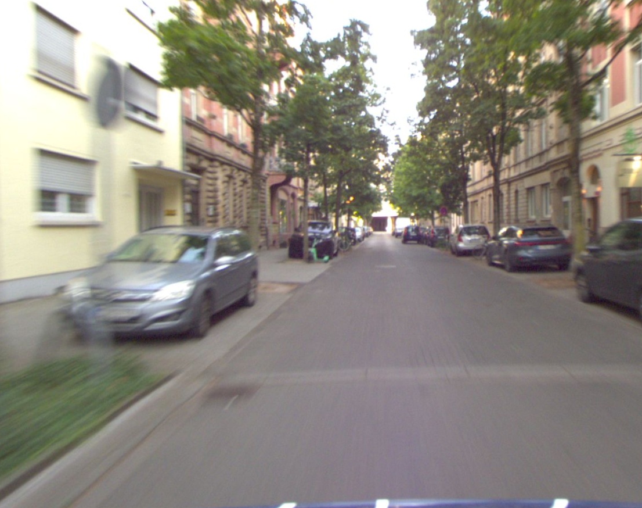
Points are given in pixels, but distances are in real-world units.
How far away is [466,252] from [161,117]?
55.1ft

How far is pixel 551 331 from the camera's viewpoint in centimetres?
754

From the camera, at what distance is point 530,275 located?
14.8 m

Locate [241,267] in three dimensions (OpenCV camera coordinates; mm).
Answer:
(-1281, 208, 9004)

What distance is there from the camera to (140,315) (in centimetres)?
668

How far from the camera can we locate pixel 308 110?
12.3m

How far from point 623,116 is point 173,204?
597 inches

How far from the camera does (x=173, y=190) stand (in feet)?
57.8

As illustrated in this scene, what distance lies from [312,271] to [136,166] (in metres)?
6.65

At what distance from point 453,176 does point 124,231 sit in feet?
75.0

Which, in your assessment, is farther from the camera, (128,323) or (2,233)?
(2,233)

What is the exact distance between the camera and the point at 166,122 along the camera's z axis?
16.8 m

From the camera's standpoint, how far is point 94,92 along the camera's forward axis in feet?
15.0

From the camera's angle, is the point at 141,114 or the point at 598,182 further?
the point at 598,182

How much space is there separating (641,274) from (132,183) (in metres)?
12.4

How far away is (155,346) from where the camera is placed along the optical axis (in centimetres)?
674

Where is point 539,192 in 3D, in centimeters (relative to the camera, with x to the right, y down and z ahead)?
(1161, -324, 2673)

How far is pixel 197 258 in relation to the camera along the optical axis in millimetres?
9792

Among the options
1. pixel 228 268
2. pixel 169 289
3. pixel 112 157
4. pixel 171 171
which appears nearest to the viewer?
pixel 169 289

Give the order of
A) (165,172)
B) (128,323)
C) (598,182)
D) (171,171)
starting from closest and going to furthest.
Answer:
(128,323) → (165,172) → (171,171) → (598,182)

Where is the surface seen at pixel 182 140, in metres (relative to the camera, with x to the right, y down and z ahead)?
(-4.43, -3.74, 17.84)

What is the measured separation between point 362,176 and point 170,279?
3336cm

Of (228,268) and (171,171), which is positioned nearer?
(228,268)
